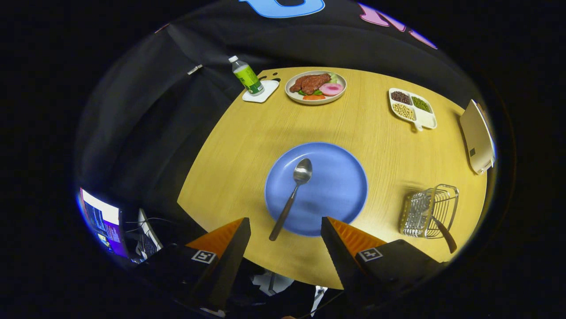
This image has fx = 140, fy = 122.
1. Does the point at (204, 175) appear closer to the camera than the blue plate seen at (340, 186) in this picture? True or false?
false
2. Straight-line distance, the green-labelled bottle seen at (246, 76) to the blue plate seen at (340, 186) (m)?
0.465 m
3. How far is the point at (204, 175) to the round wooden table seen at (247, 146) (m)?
0.175 m
